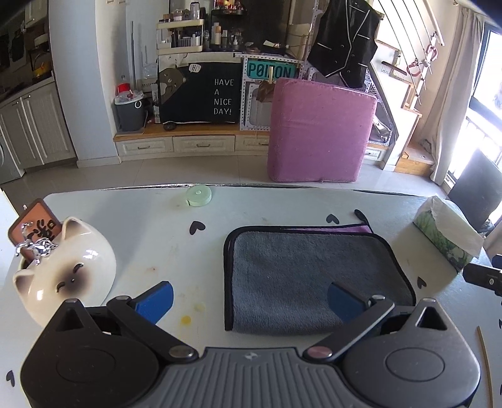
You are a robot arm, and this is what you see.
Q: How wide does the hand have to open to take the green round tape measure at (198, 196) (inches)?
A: approx. 2.0 in
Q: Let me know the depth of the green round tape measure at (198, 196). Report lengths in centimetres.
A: approx. 42.8 cm
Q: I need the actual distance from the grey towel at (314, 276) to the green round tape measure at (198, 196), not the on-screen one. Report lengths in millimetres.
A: approx. 250 mm
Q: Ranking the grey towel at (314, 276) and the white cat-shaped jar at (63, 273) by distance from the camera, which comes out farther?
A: the grey towel
